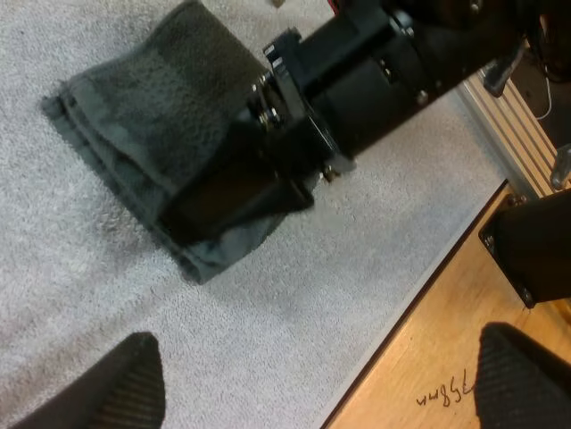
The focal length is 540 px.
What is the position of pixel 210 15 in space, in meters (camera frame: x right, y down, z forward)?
(-0.057, -0.136, 0.357)

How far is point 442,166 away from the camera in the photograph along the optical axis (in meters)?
0.486

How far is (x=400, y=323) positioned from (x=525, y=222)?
0.151 meters

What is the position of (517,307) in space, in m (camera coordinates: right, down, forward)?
(0.198, 0.074, 0.492)

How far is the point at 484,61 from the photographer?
23.7 cm

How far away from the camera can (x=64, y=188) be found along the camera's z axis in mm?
306

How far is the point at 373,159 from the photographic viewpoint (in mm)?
441

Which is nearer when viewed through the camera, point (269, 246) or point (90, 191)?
point (90, 191)

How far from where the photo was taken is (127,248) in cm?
31.6

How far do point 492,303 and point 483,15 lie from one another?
313 mm

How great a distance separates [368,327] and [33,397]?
0.728 ft

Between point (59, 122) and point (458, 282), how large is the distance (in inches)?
12.84

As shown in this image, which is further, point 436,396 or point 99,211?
point 436,396

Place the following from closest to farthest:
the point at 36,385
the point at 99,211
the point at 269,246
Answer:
the point at 36,385, the point at 99,211, the point at 269,246

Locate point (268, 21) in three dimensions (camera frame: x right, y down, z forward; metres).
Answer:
(-0.022, -0.154, 0.416)

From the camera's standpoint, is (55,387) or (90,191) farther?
(90,191)

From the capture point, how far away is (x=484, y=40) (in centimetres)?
22.8

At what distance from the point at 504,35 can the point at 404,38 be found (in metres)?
0.041

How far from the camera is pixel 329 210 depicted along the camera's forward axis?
1.326 ft

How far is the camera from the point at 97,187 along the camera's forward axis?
0.316m

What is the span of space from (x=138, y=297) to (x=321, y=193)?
0.513 ft

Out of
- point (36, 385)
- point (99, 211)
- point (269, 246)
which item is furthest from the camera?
point (269, 246)

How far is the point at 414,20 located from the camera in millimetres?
227
